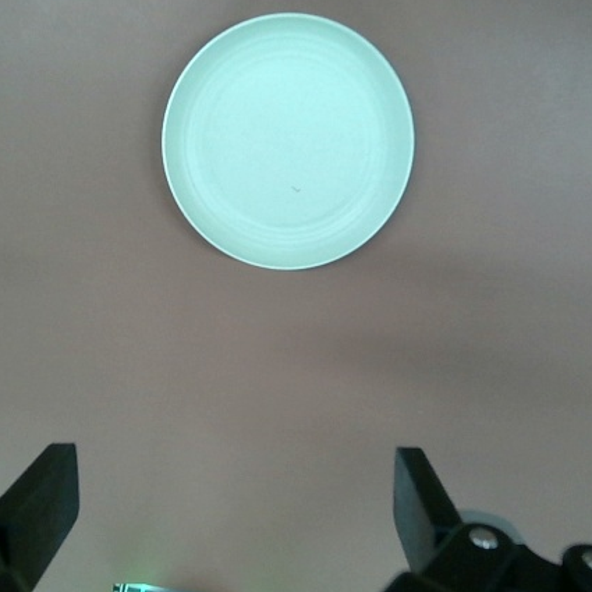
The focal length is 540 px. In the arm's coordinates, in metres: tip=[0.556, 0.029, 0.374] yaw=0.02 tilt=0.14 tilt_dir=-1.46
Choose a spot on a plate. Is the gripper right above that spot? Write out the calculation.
Plate: at (290, 138)
Where the gripper would land: (255, 227)
Offset right in the picture ≈ 0.034 m
Offset up in the picture ≈ 0.082 m
Picture right, in the arm's axes = (cos(yaw), sin(yaw)) = (cos(0.02), sin(0.02)) = (1.000, 0.020)
Picture up, in the arm's axes = (-sin(yaw), cos(yaw)) = (-0.020, 1.000)
Move = offset right × picture right + offset up × picture up = 0.034 × (1.000, 0.020) + 0.082 × (-0.020, 1.000) = (0.032, 0.083) m
New position = tip + move = (0.556, 0.029) + (0.032, 0.083) = (0.588, 0.112) m
Length of the move = √(0.032² + 0.083²) = 0.089 m
Lined up (within 0.02 m)? 0.089 ≥ 0.02, so no
